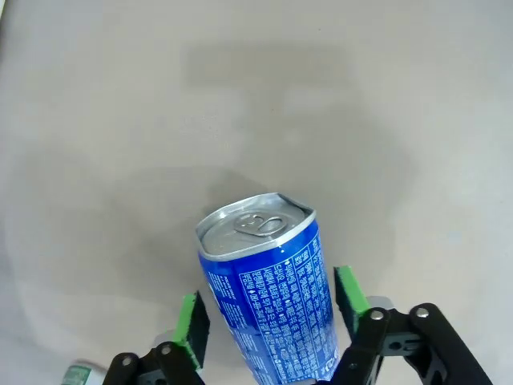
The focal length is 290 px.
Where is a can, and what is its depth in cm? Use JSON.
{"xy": [262, 260], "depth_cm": 10.9}
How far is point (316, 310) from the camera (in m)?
0.123
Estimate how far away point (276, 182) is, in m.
0.146
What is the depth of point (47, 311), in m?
0.167
